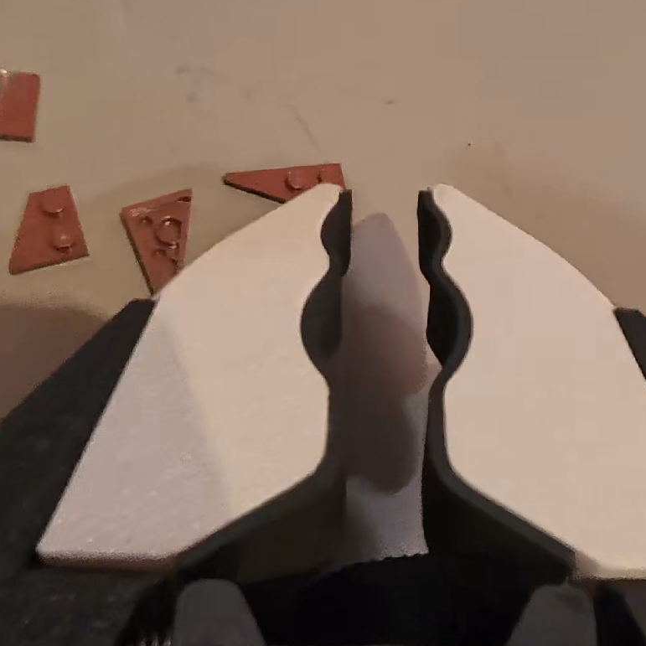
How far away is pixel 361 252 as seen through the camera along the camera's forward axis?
16.2cm

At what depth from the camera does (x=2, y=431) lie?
3.20 inches

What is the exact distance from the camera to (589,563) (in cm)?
6.5

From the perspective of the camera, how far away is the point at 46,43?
15.8 cm

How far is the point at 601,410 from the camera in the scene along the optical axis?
79 millimetres

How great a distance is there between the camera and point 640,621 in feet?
0.200
